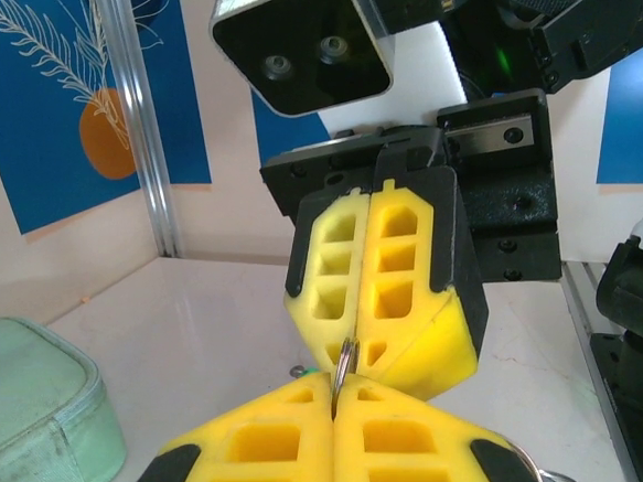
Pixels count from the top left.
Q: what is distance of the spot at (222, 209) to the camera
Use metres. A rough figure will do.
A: roughly 0.85 m
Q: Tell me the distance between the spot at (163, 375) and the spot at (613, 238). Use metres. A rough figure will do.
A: roughly 0.65 m
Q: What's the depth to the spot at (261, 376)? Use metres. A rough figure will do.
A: roughly 0.48 m
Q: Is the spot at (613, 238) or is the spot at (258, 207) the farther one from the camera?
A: the spot at (258, 207)
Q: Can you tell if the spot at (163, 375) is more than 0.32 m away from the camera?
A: yes
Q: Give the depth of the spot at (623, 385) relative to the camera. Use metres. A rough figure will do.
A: roughly 0.38 m
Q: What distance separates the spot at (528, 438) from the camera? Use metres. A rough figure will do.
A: roughly 0.37 m
